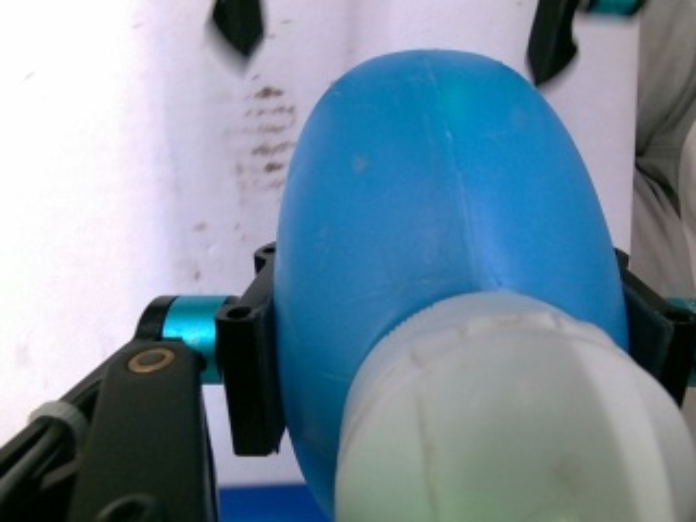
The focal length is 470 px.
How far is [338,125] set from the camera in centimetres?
8.6

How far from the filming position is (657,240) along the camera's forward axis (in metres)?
0.415

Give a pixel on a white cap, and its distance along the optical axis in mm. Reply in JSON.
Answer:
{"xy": [510, 425], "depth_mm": 50}

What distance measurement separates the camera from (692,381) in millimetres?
82

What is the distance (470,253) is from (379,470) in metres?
0.035

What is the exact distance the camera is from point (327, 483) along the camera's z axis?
0.271ft

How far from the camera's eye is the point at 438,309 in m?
0.064

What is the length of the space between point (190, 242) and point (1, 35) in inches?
6.24

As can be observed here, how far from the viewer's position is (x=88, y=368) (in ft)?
1.078

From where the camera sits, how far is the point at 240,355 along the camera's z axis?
8.4 cm

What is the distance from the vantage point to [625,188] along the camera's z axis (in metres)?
0.303

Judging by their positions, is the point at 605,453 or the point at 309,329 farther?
the point at 309,329

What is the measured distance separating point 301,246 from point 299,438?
0.034 metres

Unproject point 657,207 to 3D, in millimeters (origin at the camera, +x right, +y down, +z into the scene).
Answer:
(294, -51, 419)

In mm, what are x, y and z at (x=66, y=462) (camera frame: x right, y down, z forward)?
(-40, 29, 71)

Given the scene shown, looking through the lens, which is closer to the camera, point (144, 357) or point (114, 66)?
point (144, 357)

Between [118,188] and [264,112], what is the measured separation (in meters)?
0.103

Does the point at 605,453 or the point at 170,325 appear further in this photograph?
the point at 170,325
